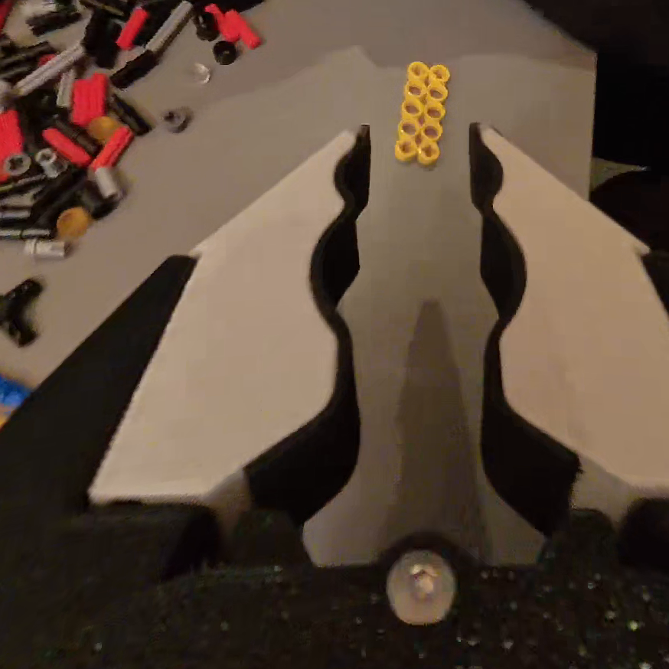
Of the spot at pixel (x=274, y=158) and the spot at pixel (x=288, y=279), is the latter farther from the camera?
No

Of the spot at pixel (x=435, y=121) and the spot at pixel (x=536, y=344), which sits deeper in the scene?
The spot at pixel (x=435, y=121)

Of the spot at pixel (x=69, y=293) and the spot at pixel (x=632, y=396), which lies nearer to the camera?
The spot at pixel (x=632, y=396)

If I'm looking through this camera, how far away is the spot at pixel (x=29, y=500)?
~2.9 inches

Between the spot at pixel (x=632, y=396) and the spot at pixel (x=435, y=121), what's the distance?
~5.9 inches

